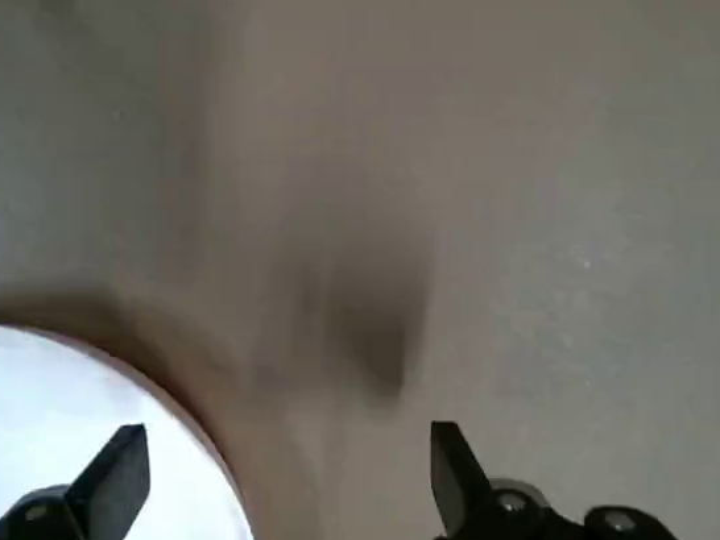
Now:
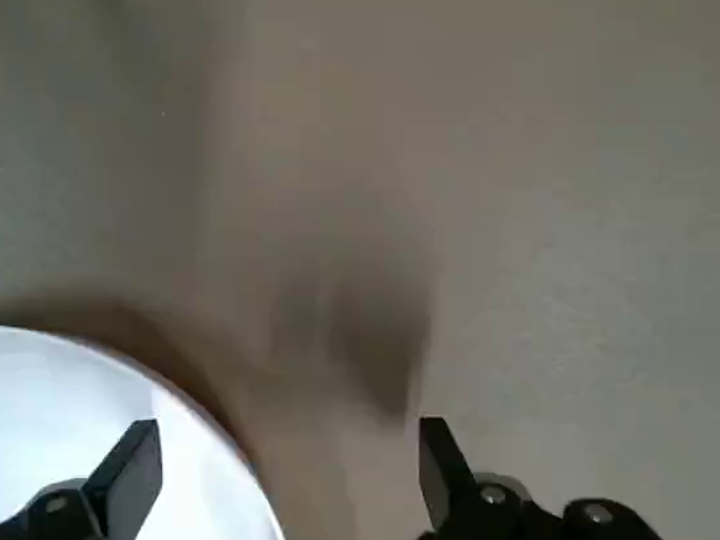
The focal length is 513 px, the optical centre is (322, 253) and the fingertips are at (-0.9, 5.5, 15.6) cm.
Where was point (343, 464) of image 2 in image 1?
[327, 458]
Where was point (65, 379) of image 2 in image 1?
[49, 376]
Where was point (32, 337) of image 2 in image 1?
[16, 335]
